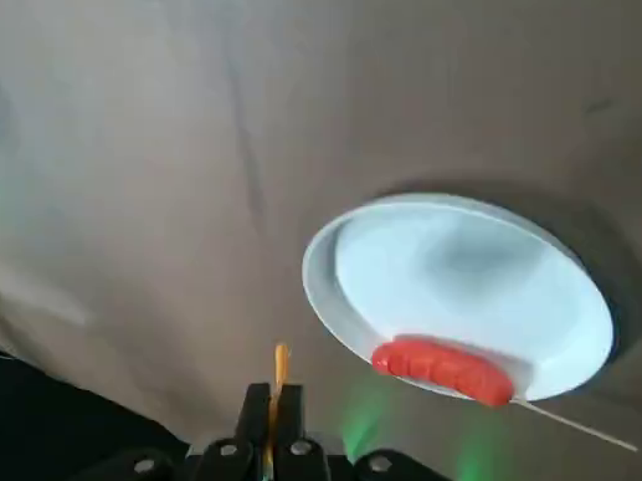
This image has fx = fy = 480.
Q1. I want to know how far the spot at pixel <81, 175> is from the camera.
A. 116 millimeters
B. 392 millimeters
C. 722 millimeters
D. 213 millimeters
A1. B. 392 millimeters

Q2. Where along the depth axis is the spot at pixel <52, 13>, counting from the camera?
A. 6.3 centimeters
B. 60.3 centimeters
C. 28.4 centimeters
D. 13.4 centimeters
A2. C. 28.4 centimeters

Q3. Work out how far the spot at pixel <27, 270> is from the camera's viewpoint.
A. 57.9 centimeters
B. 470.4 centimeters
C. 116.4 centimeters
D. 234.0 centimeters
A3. A. 57.9 centimeters

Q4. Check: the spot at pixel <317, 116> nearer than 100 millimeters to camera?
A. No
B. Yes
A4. A. No

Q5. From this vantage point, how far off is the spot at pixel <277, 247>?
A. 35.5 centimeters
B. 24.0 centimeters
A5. A. 35.5 centimeters

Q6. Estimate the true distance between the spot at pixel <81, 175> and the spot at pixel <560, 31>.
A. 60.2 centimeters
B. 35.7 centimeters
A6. B. 35.7 centimeters

